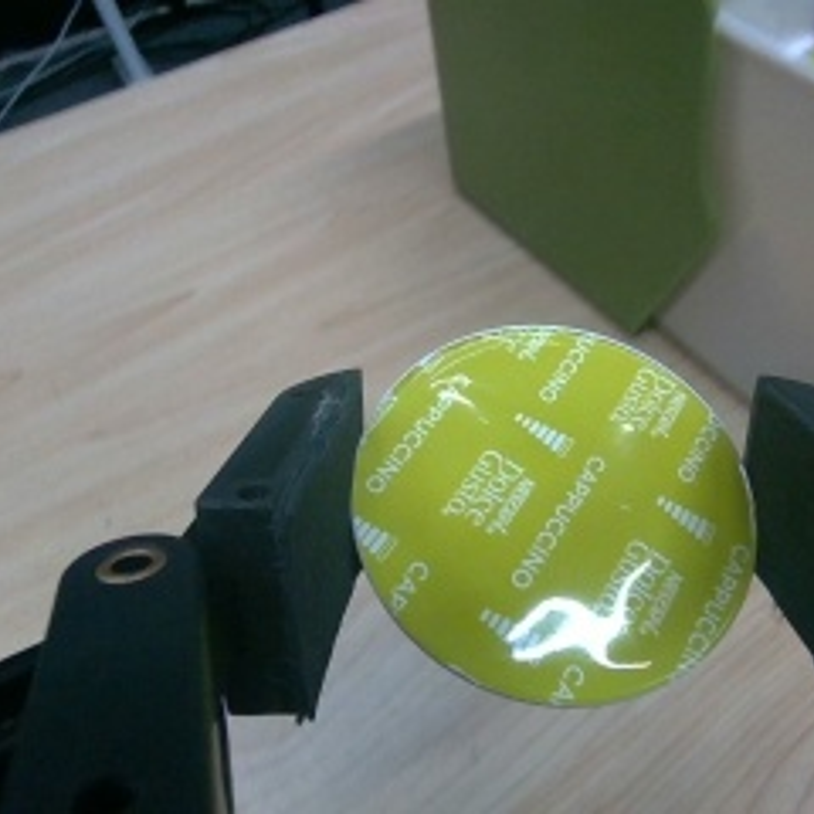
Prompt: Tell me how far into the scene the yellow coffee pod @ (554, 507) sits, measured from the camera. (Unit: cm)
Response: 8.3

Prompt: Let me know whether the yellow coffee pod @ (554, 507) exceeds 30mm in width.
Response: Yep.

